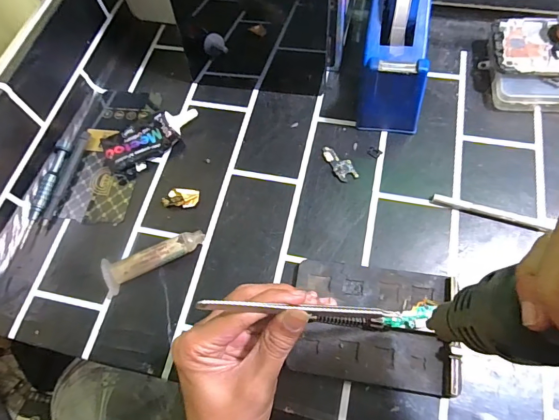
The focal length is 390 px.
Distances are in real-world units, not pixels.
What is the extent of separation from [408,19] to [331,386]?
32.9cm

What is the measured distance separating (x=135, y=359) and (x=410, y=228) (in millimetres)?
255

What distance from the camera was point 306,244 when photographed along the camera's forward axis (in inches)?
13.67

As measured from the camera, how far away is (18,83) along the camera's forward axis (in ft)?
1.149

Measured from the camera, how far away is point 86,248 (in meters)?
0.364

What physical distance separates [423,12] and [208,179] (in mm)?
256

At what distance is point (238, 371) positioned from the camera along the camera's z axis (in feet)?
0.803

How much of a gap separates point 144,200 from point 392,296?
243mm

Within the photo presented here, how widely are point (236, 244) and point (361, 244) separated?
111 millimetres

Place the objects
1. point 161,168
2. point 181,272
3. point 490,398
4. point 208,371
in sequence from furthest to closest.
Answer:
point 161,168, point 181,272, point 490,398, point 208,371

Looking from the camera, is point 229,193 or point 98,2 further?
point 98,2

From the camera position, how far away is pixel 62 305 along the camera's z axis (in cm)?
33.9

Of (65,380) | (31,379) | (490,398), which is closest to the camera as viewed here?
(490,398)

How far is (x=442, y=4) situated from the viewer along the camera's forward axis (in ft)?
1.429

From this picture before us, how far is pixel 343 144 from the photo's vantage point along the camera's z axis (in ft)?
1.271

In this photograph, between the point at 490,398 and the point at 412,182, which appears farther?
the point at 412,182

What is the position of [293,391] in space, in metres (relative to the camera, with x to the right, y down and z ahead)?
(0.011, 0.138, 0.300)

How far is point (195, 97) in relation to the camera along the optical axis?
433mm

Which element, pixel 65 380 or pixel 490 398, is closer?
pixel 490 398

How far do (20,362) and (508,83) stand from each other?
1.140m

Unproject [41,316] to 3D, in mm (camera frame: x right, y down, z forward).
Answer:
(-207, 92, 340)

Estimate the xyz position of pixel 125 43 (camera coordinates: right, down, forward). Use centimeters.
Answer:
(-18.5, -20.1, 47.3)

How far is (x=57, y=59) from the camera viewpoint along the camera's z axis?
0.388 m
